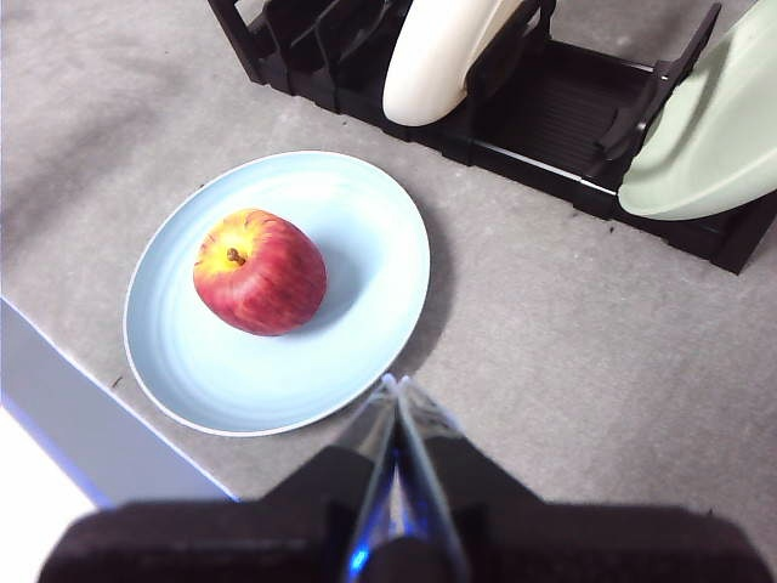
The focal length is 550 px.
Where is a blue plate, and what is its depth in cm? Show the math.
Location: (352, 243)
Endpoints: (161, 410), (392, 179)
Apparent span = √((392 - 161)² + (410 - 179)²) = 327 px
Actual span ≈ 20.3 cm
Depth = focal length × actual span / apparent span = 550 × 20.3 / 327 = 34.1 cm
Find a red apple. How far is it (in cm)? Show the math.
Location: (257, 271)
Endpoints: (202, 244), (320, 303)
Apparent span = √((320 - 202)² + (303 - 244)²) = 132 px
Actual span ≈ 7.5 cm
Depth = focal length × actual span / apparent span = 550 × 7.5 / 132 = 31.2 cm
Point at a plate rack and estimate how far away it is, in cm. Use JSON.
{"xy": [546, 120], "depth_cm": 38.7}
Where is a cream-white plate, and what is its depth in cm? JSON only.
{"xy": [444, 55], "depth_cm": 27.6}
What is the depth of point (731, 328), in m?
0.300
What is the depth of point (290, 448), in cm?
31.8
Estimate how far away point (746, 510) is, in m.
0.259
